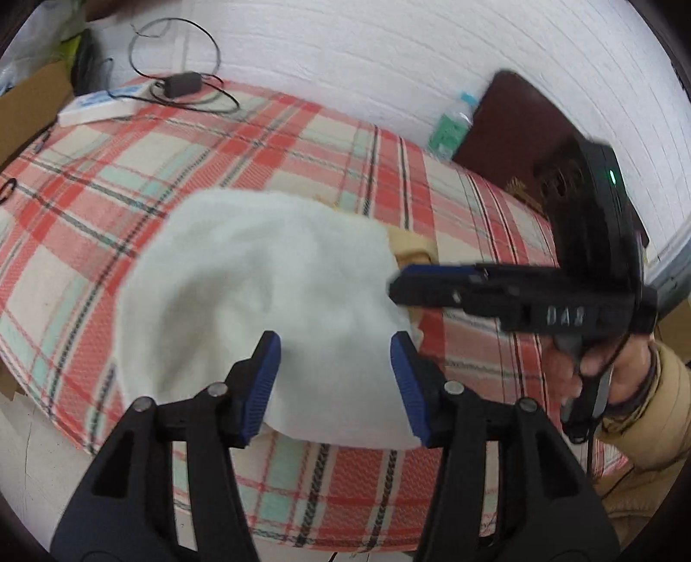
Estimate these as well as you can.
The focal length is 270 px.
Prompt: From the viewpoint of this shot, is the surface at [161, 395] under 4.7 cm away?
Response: no

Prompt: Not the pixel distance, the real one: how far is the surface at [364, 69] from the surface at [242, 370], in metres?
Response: approximately 0.53 m

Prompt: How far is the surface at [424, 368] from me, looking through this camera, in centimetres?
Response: approximately 9 cm

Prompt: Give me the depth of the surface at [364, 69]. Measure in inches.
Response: approximately 15 in

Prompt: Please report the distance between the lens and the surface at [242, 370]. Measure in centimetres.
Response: approximately 9 cm

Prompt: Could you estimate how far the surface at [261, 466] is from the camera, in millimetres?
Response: approximately 145 mm

